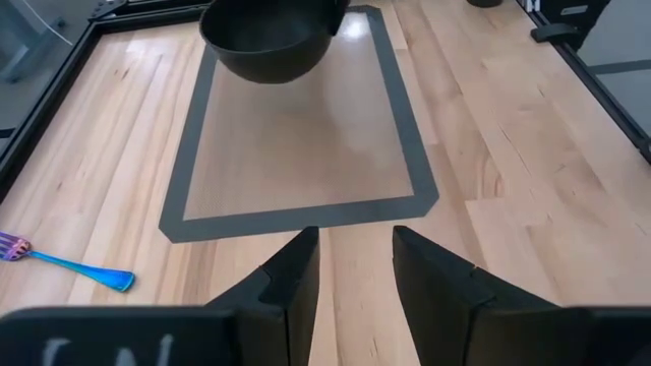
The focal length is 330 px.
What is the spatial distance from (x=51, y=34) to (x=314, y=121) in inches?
119.78

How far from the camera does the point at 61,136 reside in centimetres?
44.9

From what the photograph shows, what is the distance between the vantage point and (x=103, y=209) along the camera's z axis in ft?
1.210

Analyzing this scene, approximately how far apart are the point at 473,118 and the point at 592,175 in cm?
13.4

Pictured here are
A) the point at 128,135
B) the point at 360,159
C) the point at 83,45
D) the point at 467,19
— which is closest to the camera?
the point at 360,159

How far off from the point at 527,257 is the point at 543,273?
0.018 m

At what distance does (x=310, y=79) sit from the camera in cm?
46.6

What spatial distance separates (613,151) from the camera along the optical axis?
1.141ft

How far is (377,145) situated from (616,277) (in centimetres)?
24.9

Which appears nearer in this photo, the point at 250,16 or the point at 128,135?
the point at 250,16

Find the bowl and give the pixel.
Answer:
[267,43]

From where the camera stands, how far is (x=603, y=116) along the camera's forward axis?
14.83 inches

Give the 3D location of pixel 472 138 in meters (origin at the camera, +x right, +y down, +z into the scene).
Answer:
(0.165, -0.054, 0.376)

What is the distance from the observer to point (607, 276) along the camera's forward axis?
0.909 feet

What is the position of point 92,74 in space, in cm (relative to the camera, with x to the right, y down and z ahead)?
(-38.4, -18.1, 52.9)

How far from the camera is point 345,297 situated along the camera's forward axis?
0.288 metres

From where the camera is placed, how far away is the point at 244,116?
1.427 feet

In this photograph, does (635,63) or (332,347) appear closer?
(332,347)
